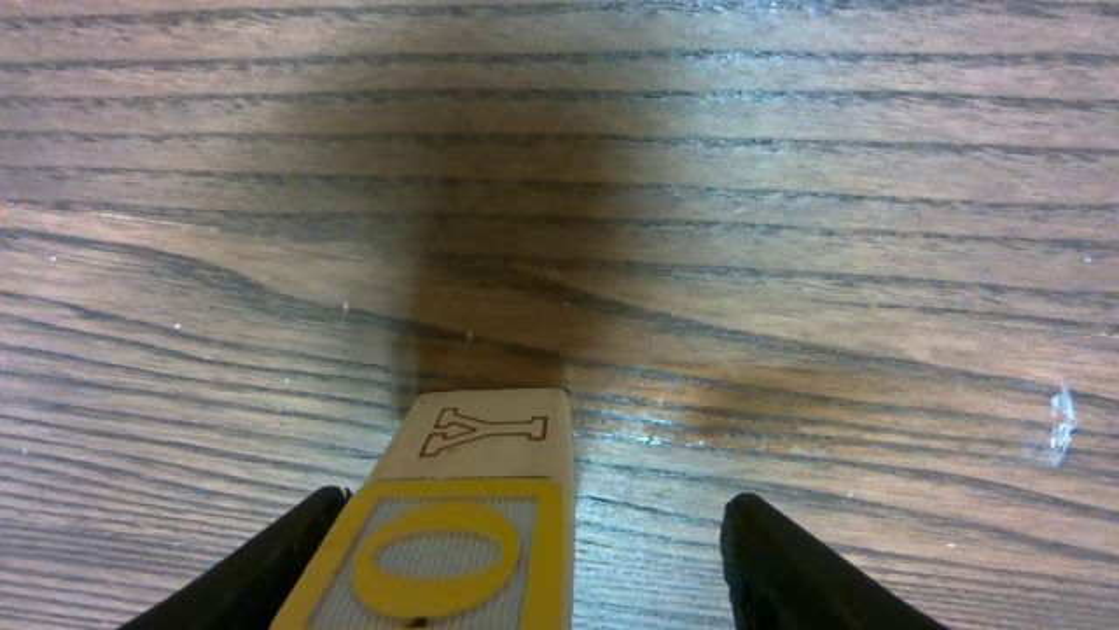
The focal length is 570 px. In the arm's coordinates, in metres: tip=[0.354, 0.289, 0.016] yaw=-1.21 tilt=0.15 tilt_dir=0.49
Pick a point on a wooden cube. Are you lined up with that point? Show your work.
Wooden cube: at (467, 536)
Spot straight below the gripper: (556, 455)
Offset right in the image ≈ -0.010 m
Offset up in the image ≈ 0.013 m, after correcting for the viewing angle (in raw pixels, the point is below the landing spot)
Image right, in the arm's axes = (cos(yaw), sin(yaw)) = (cos(-1.21), sin(-1.21)) = (0.353, -0.936)
Image up, in the arm's axes = (-sin(yaw), cos(yaw)) = (0.936, 0.353)
Move = offset right × image right + offset up × image up = -0.010 × (0.353, -0.936) + 0.013 × (0.936, 0.353) = (0.009, 0.014) m
New position = tip + move = (0.354, 0.289) + (0.009, 0.014) = (0.363, 0.303) m
Length of the move = √(0.009² + 0.014²) = 0.017 m
Lined up (within 0.02 m)? 0.017 < 0.02, so yes
